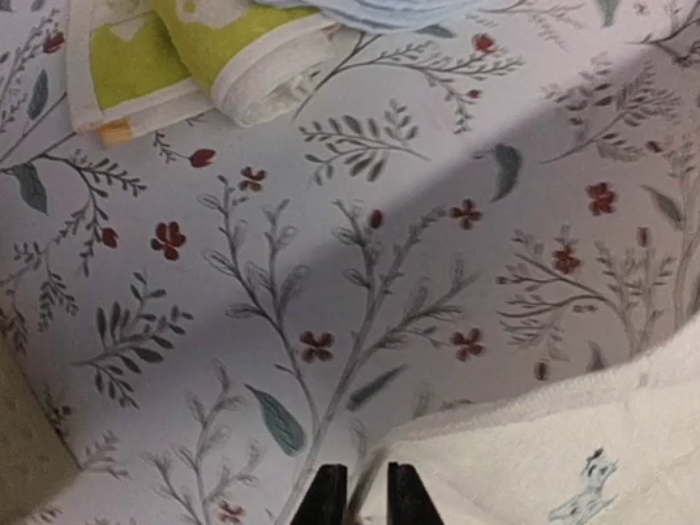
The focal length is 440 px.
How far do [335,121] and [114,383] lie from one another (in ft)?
0.508

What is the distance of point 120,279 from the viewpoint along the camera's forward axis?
0.600ft

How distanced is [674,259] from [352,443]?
0.176 m

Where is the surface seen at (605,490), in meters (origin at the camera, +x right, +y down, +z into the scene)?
(0.117, 0.107, 0.164)

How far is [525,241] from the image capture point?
0.181 meters

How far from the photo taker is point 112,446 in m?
0.175

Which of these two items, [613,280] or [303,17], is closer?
[303,17]

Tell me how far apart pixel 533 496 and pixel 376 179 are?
0.514ft

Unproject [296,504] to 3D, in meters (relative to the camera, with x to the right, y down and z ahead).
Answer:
(-0.024, 0.105, 0.172)

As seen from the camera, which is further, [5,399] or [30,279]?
[30,279]

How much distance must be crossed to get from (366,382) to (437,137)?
0.357ft

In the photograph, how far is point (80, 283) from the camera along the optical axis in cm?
18.3

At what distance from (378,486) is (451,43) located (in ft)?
0.669

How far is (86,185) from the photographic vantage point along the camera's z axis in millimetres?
188

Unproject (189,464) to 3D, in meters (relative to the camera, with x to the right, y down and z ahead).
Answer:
(-0.071, 0.089, 0.174)

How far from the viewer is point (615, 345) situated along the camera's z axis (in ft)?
0.577

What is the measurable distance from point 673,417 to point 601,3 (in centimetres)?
22.5

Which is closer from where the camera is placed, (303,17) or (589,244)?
(303,17)

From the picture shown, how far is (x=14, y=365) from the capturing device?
174mm

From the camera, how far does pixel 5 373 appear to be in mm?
164

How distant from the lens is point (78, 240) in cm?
18.5
